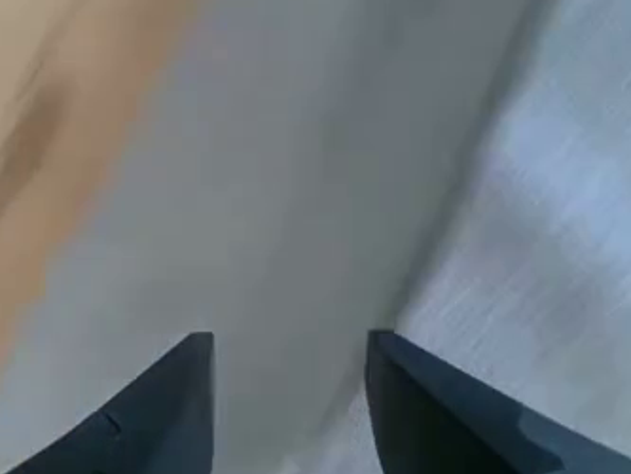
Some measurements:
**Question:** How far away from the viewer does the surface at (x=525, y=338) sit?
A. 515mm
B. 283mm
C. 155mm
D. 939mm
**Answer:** C

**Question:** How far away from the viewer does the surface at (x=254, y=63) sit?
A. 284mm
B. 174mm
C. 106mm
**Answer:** B

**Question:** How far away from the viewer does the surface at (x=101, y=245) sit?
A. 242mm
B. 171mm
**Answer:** B

